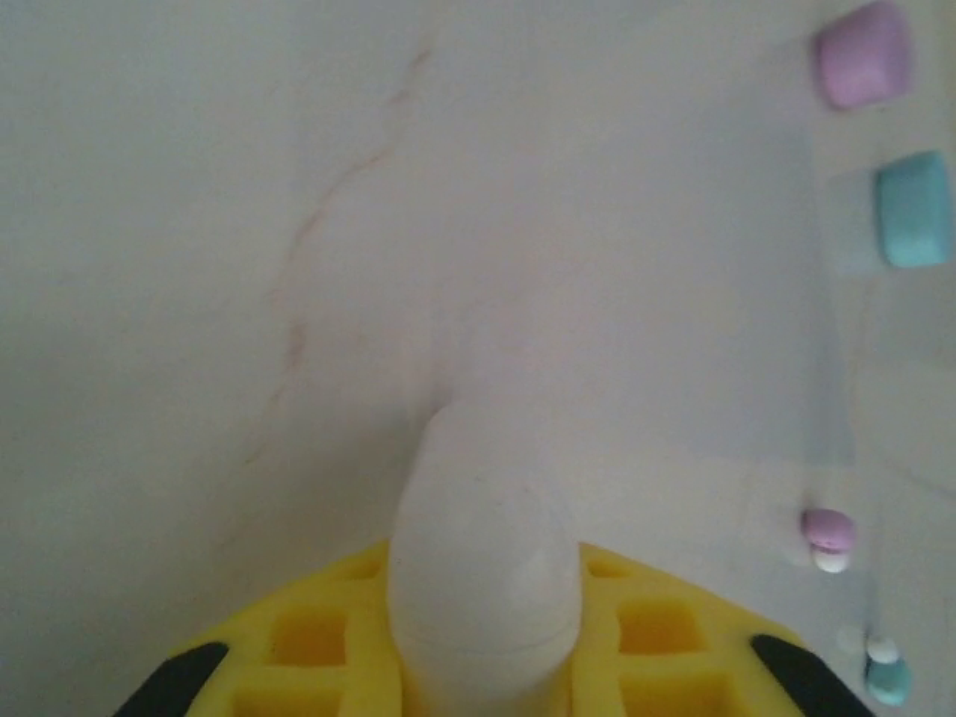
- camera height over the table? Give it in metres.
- around 0.092 metres
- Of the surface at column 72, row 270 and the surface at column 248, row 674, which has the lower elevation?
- the surface at column 72, row 270
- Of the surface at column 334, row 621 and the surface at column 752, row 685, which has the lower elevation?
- the surface at column 334, row 621
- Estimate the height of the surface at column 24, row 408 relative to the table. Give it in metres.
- around 0.000 metres
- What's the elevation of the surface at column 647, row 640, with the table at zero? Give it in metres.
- around 0.051 metres
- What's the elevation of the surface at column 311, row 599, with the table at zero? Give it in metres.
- around 0.026 metres
